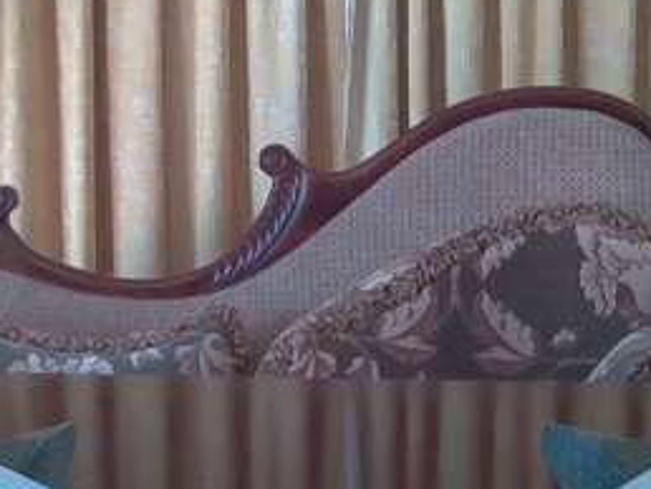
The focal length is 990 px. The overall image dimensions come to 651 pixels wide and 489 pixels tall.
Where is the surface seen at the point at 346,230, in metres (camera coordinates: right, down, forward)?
(0.039, -0.027, 1.909)

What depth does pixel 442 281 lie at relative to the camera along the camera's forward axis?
1665mm

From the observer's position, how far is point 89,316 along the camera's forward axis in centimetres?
187.7

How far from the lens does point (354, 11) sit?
239.9 centimetres

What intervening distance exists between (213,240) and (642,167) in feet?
3.52

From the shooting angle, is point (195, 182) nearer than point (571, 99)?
No

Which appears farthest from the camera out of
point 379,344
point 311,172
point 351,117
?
point 351,117

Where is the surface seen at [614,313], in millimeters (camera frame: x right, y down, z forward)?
(460, 110, 1612)

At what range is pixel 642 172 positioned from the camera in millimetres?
1860

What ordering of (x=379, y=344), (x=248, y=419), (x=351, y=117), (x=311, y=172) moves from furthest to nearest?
(x=351, y=117)
(x=311, y=172)
(x=379, y=344)
(x=248, y=419)

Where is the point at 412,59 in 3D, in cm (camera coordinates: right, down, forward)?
(21.1, -45.6, 243.1)

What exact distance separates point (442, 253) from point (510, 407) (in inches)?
39.50

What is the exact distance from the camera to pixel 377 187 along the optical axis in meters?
1.92

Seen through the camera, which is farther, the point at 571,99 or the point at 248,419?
the point at 571,99

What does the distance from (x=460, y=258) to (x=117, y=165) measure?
1.12 meters

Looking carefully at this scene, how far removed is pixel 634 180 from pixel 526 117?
22.9 centimetres

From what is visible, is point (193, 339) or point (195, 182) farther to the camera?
point (195, 182)

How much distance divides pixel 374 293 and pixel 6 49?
1.30 metres

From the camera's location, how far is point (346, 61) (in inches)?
94.98

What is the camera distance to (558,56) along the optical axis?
244.1 centimetres

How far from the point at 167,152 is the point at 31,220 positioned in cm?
39.4

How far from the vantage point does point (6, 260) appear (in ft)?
6.38

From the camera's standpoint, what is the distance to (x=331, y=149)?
244.2 cm
